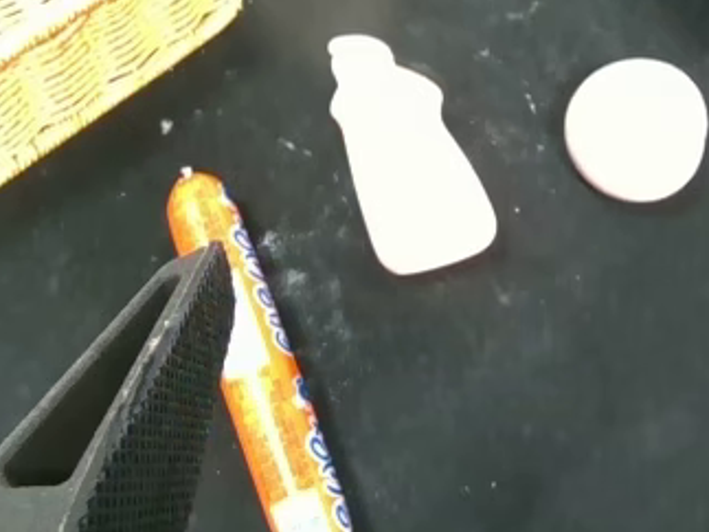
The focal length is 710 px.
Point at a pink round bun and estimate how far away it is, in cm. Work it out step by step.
Location: (637, 128)
Edges: (636, 58), (636, 201)
Size in the image = 201 − 58 = 143 px
Physical size ≈ 6.9 cm
Depth = focal length × physical size ÷ size in the image = 710 × 6.9 ÷ 143 = 34.3 cm
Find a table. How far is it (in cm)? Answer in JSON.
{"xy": [492, 326], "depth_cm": 31.4}
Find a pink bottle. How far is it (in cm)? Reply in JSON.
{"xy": [407, 172], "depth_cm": 30.8}
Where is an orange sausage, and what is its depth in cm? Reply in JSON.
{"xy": [255, 403], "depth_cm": 26.3}
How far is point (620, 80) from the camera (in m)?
0.335
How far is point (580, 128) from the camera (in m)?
0.336
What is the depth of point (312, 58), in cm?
35.2
